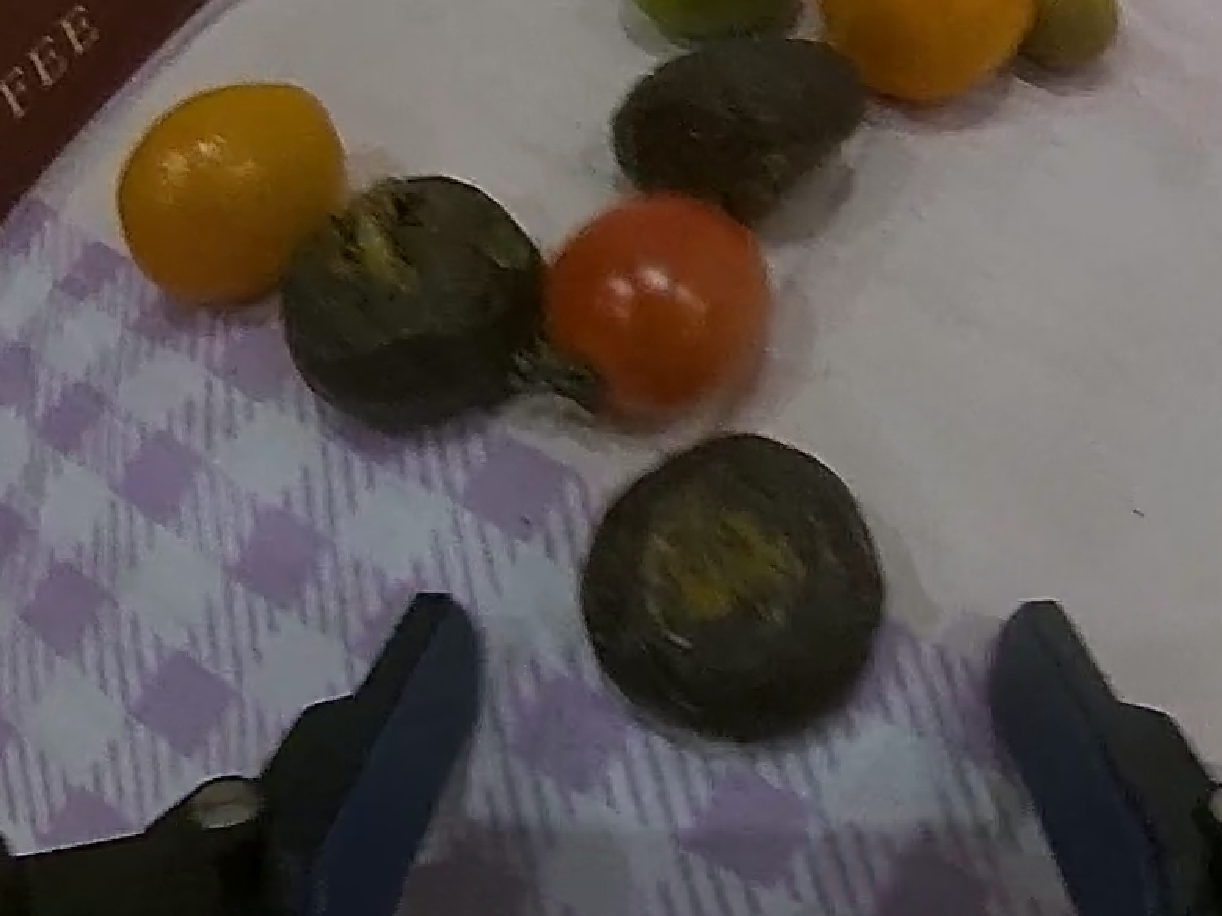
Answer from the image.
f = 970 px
<question>Sweeping a vertical line from the image's left edge toward its right, would it reach the orange fruit located at (237, 171) before the dark wrinkled round fruit located at (733, 588)?
A. yes
B. no</question>
<answer>A</answer>
<question>If a pointer landed on the orange fruit located at (237, 171) when it was meant for the red tomato located at (664, 292), which direction would correct it, left or right?
A. left
B. right</question>
<answer>B</answer>
<question>With y growing downward, would a filter keeping objects whose y is greater than the y of the orange fruit located at (237, 171) keep the dark wrinkled round fruit located at (733, 588)?
A. no
B. yes</question>
<answer>B</answer>
<question>Which side of the photo, bottom or top, should a crop start from so that the orange fruit located at (237, 171) disappears before the dark wrinkled round fruit located at (733, 588)?
A. top
B. bottom</question>
<answer>A</answer>
